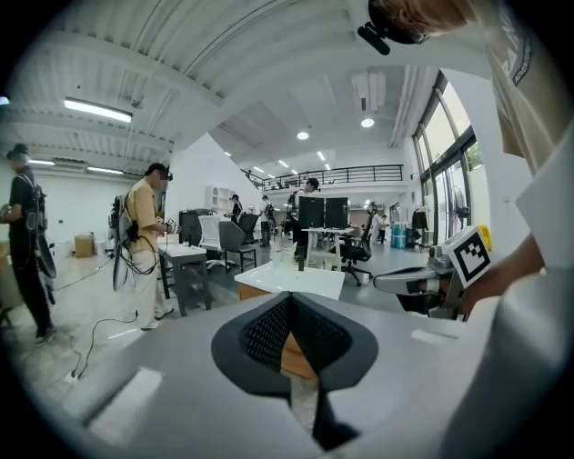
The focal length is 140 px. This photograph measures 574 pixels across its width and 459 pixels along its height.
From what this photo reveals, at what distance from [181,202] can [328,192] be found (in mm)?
5470

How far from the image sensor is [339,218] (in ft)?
6.325

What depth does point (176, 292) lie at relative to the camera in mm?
1133

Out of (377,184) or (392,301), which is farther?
(377,184)

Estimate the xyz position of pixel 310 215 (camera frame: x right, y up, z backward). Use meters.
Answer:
(0.347, 0.201, -1.995)

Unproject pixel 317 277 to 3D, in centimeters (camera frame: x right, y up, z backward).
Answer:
(19.0, -30.7, -83.9)

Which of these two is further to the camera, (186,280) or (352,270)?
(352,270)

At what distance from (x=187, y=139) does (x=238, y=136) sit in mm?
5375

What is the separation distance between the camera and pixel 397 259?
2771 millimetres

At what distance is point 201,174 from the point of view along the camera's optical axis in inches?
123.38

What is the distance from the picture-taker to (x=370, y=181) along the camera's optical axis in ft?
16.966

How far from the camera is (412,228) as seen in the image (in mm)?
3772

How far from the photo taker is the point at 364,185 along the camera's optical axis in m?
5.229

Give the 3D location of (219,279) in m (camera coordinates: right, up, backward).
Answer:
(-0.936, -0.697, -1.749)

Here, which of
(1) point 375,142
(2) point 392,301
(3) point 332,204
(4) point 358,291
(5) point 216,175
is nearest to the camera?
(2) point 392,301

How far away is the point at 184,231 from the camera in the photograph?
2.273 meters

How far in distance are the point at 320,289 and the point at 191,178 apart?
3625 mm

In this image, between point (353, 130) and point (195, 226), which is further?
point (353, 130)

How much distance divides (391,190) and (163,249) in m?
6.962

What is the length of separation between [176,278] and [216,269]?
948 mm

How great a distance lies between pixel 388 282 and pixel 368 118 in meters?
6.339

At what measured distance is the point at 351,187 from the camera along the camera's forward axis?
5.467 metres

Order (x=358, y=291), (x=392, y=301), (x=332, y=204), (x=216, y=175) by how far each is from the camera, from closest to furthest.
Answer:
(x=392, y=301) < (x=358, y=291) < (x=332, y=204) < (x=216, y=175)
